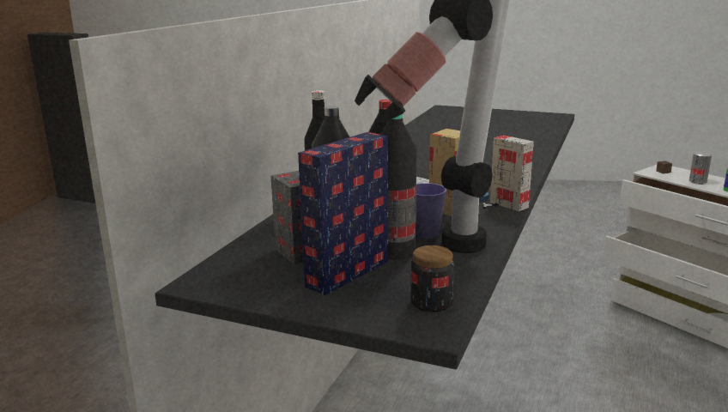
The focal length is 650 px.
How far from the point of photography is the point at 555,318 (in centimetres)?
279.7

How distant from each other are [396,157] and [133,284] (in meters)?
0.587

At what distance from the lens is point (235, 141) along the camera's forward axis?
5.254 feet

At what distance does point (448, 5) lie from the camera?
110.1cm

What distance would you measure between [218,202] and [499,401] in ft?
4.209

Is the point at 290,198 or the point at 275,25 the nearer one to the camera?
the point at 290,198

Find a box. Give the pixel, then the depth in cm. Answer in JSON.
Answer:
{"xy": [343, 209], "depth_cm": 122.2}

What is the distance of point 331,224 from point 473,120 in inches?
14.93

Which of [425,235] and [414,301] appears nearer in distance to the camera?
[414,301]

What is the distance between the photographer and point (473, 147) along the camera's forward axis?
4.440ft

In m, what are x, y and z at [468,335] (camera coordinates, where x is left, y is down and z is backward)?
(-0.177, 0.219, -1.108)

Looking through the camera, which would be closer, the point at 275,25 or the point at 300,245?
the point at 300,245

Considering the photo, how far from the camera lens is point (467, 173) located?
1.351 meters

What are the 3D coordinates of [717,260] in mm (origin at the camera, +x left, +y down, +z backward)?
(-1415, 218, -2621)

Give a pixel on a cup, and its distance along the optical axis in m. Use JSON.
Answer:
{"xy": [429, 209], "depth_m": 1.450}

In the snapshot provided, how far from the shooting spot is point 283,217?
53.65 inches

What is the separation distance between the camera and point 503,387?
2349mm

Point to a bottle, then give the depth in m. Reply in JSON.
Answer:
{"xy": [401, 190], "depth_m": 1.327}

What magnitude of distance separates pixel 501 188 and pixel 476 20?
64.6cm

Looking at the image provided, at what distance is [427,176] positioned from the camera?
1921mm
